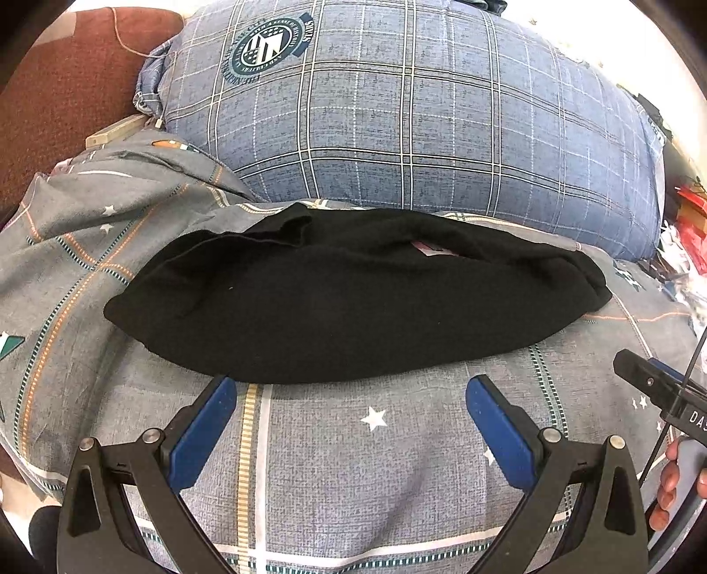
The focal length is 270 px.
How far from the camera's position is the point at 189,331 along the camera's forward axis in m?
0.18

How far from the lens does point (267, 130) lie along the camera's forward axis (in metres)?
0.35

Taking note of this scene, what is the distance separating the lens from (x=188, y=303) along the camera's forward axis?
20.6cm

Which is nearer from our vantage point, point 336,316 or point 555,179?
point 336,316

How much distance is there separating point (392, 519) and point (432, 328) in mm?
145

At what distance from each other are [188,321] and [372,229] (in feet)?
0.68

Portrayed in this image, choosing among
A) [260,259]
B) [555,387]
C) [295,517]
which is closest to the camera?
[295,517]

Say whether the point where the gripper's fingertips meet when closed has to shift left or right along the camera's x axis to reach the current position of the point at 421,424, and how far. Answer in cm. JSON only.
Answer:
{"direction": "right", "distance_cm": 4.7}

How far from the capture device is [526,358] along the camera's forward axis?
0.642 ft

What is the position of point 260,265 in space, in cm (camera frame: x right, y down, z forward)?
(-8.7, -3.0, 25.2)

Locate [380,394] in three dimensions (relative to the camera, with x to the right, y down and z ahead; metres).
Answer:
(0.020, 0.067, 0.177)

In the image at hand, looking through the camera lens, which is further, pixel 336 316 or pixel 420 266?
pixel 420 266

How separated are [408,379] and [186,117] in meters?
0.52

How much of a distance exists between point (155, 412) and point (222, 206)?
0.30 meters

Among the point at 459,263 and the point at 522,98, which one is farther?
the point at 522,98

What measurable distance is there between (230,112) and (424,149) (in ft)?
1.05

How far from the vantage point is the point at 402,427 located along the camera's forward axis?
0.16 m

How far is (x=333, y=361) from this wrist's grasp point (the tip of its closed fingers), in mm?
57

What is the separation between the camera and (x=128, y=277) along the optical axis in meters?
0.20

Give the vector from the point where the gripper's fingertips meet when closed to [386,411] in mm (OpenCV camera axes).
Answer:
(24, 42, 38)

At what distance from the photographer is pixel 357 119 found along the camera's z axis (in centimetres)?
35.0

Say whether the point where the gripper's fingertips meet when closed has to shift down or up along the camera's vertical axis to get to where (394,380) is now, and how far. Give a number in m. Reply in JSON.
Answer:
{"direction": "down", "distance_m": 0.025}

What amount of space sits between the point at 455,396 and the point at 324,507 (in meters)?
0.12

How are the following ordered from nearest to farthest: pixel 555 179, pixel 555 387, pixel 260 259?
1. pixel 555 387
2. pixel 260 259
3. pixel 555 179

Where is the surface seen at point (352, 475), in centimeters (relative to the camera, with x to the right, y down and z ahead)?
(0.1, 10.8, 13.8)

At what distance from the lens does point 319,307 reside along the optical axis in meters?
0.22

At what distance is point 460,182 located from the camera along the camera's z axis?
15.44 inches
